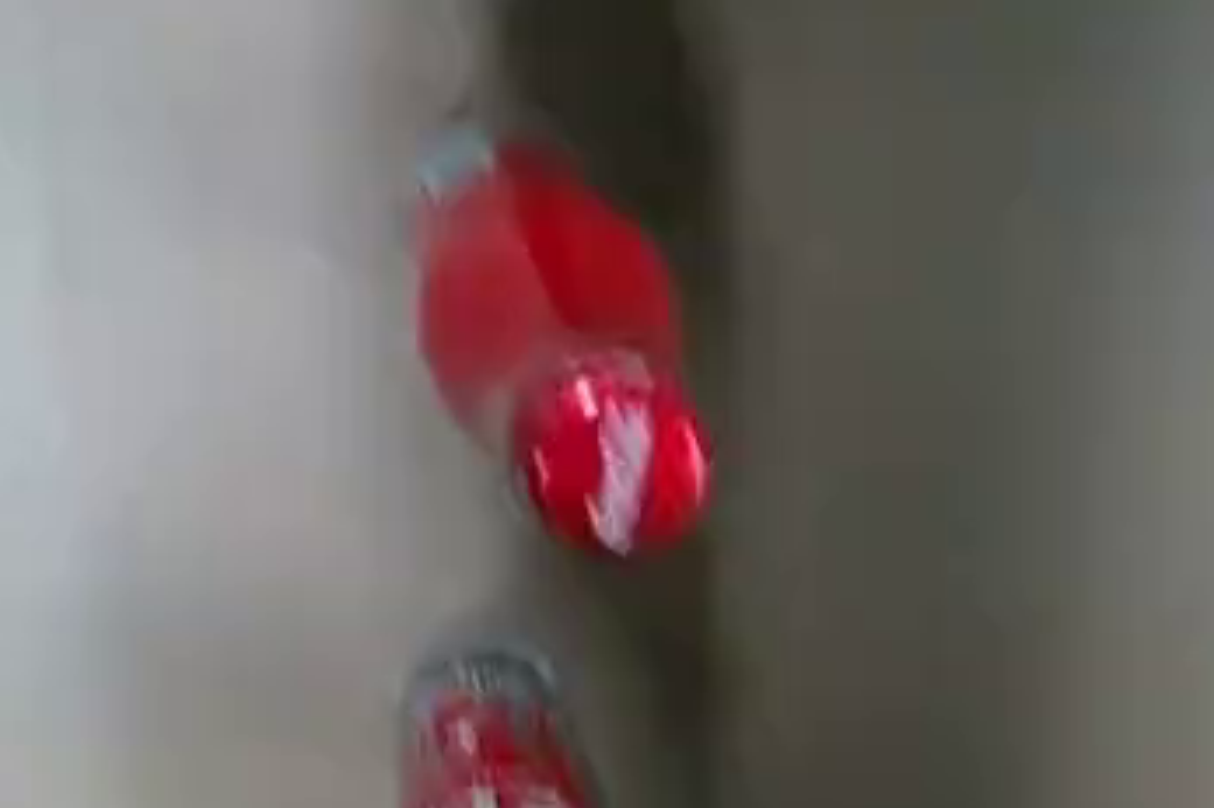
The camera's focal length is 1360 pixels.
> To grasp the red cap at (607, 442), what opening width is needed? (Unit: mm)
It's about 27 millimeters across.
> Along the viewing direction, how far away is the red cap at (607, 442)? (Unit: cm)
Roughly 19.6 centimeters.
